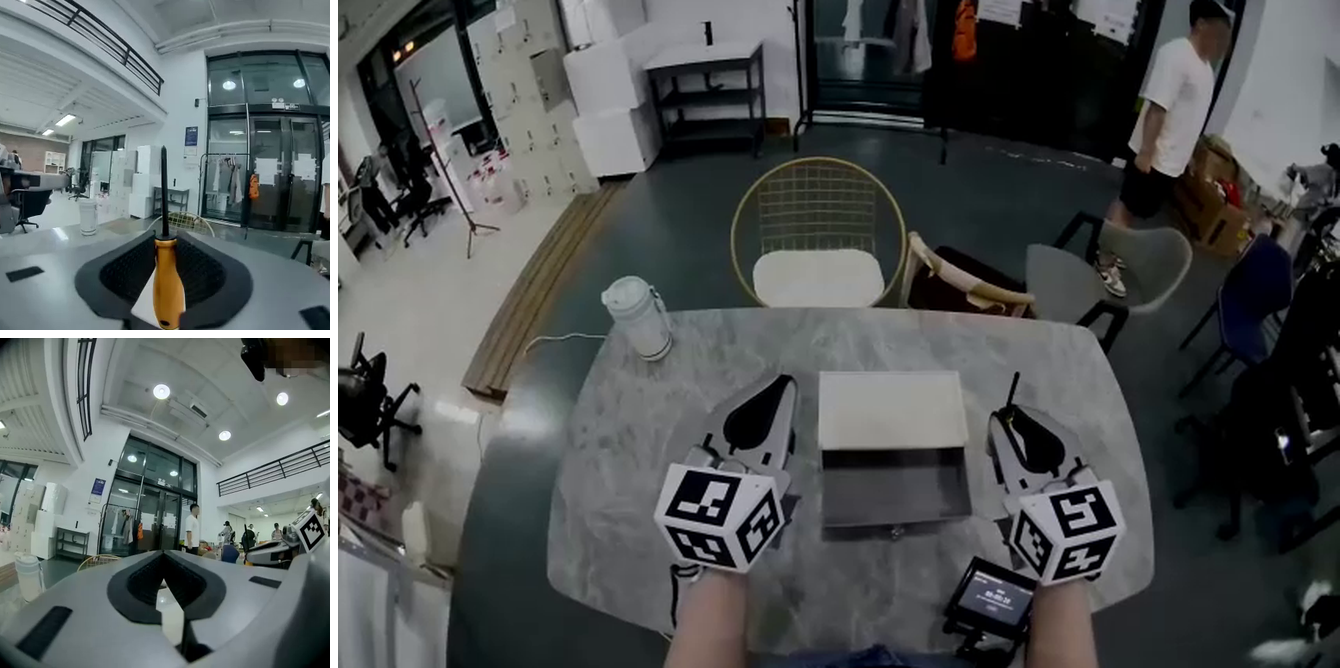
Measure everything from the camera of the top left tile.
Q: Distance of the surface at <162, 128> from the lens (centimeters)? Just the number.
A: 331.8
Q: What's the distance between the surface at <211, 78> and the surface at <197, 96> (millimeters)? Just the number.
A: 901
